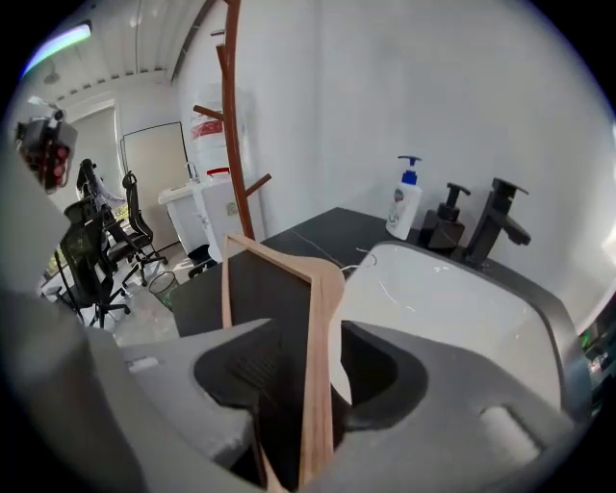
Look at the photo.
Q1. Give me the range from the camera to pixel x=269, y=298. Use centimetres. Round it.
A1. Maybe 17 centimetres.

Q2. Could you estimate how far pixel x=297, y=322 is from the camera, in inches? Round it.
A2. The camera is 6 inches from pixel x=297, y=322.

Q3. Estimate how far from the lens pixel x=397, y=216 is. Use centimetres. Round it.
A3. Close to 27 centimetres.

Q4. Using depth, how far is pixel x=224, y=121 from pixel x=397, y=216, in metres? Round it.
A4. Approximately 0.46 metres.

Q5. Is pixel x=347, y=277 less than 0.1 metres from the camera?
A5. No

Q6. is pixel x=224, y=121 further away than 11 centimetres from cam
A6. Yes

